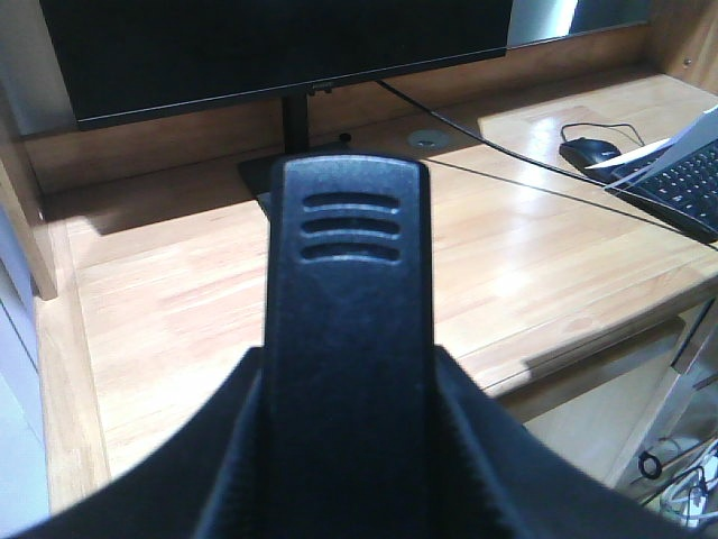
- depth from camera for the stapler at (347, 225)
Use centimeters. Just the number.
= 10.5
- How far away from the viewer does the keyboard at (684, 185) sit? Use centimeters. Just the number.
= 70.6
- Which is the more distant of pixel (434, 398) and pixel (113, 288)?
= pixel (113, 288)
- Relative to the camera, is pixel (282, 55) farther off than pixel (645, 61)? Answer yes or no.
= no
- What's the distance to pixel (477, 79) from the camera position? Use centimeters. Just the number.
= 97.7
- What's the range from the camera to pixel (640, 285)? Use centimeters. Just the number.
= 59.6
